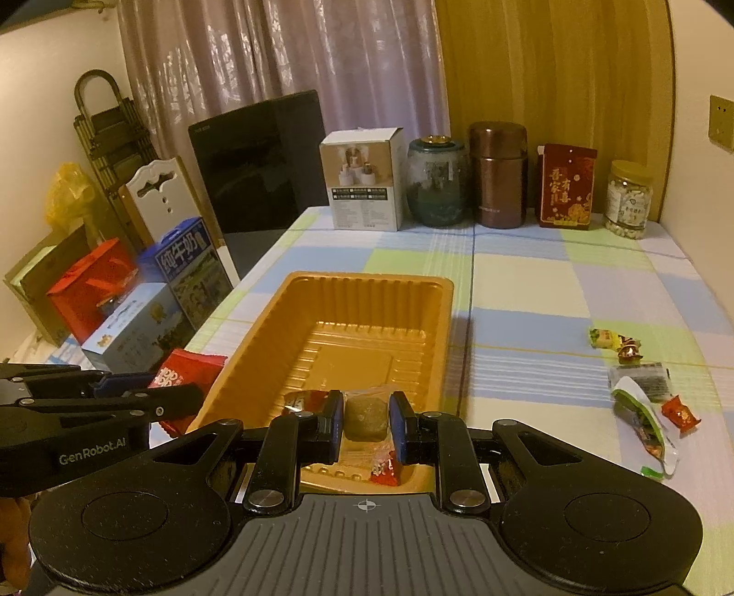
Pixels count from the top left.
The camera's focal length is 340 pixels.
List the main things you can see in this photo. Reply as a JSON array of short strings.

["orange plastic tray", "small wrapped items", "black robot gripper", "checked tablecloth", "cardboard box with a picture on it", "dark green jar", "brown cylindrical container", "red packet with gold writing", "clear jar with a yellow lid", "black screen", "curtain", "folded step ladder", "red bag", "wall socket"]

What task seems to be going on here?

Small wrapped items are being moved between the table and the orange tray with a gripper.

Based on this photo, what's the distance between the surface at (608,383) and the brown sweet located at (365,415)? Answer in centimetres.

Around 32.9 cm.

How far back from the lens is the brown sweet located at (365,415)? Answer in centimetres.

Around 12.5 cm.

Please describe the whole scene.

A black gripper reaches over a table with a pastel checked cloth, holding a small wrapped item above an orange plastic tray. Other small wrapped items lie on the right side of the table, and a box, jars and a red packet stand along the back. Behind the table are a curtain and a wooden panel, with boxes, bags and a folded step ladder off to the left.

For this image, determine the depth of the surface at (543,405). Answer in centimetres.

Around 31.2 cm.

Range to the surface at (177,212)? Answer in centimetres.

Around 129.0 cm.

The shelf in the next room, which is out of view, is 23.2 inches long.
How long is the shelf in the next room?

23.2 inches

